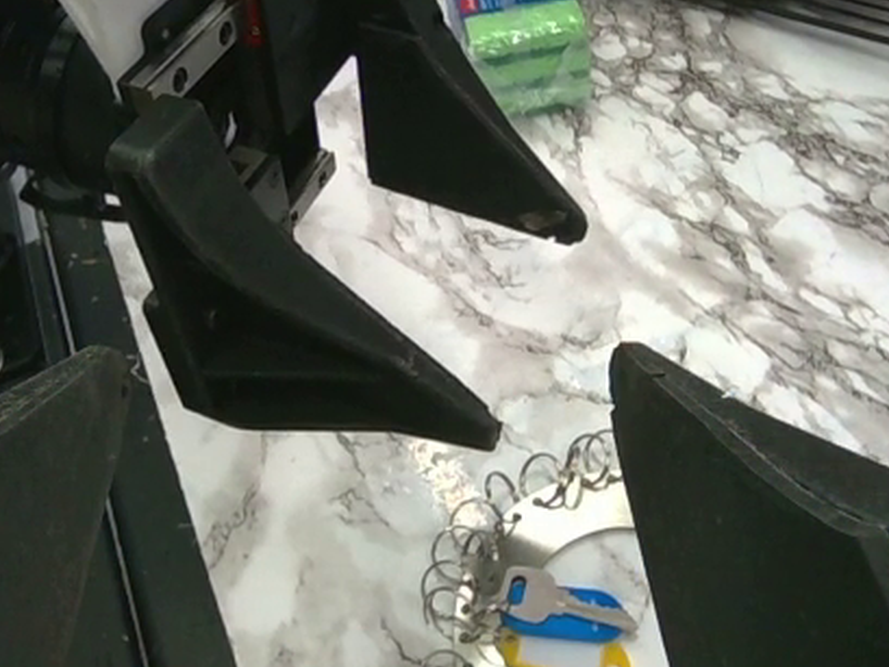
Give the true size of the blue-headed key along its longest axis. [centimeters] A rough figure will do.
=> 5 cm
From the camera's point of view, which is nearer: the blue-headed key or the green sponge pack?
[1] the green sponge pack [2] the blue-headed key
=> [2]
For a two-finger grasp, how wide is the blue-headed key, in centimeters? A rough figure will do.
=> 2 cm
